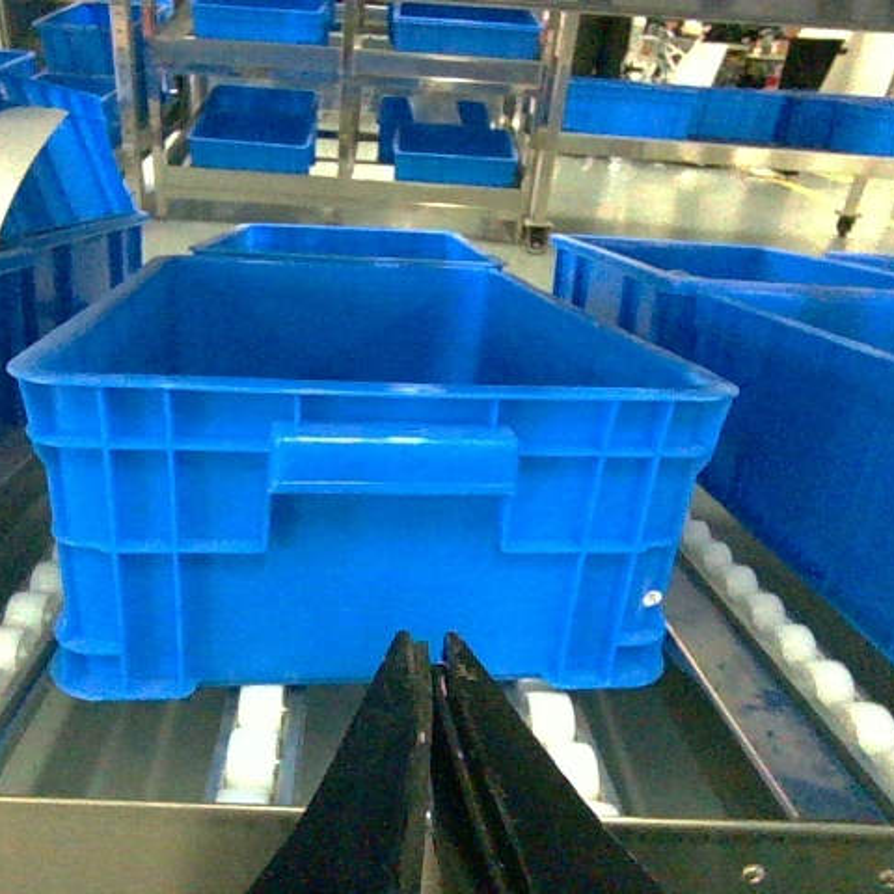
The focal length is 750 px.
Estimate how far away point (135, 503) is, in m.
0.319
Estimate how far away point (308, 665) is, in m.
0.368
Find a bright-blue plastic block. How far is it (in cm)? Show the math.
Location: (302, 470)
Endpoints: (50, 480), (703, 463)
Span in the image = sqrt((703 - 50)**2 + (480 - 463)**2) = 653 px
Actual span ~ 28.9 cm
Depth = focal length * actual span / span in the image = 750 * 28.9 / 653 = 33.2 cm
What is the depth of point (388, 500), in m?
0.330
